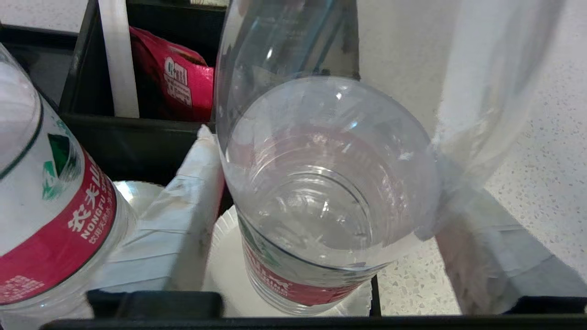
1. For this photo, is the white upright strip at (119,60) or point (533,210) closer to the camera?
the white upright strip at (119,60)
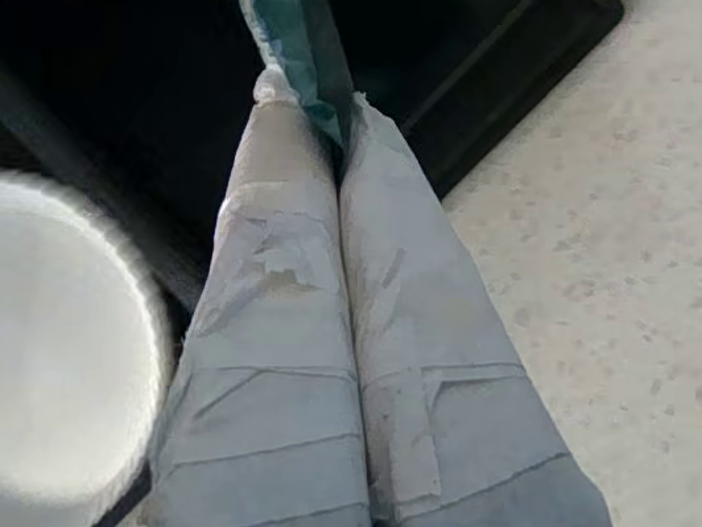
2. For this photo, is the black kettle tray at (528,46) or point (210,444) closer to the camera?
point (210,444)
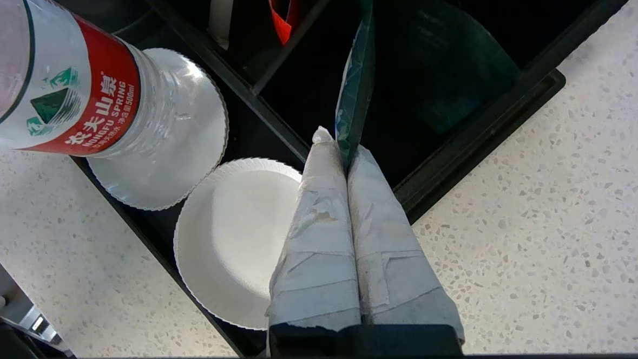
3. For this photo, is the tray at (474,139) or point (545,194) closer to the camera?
the tray at (474,139)
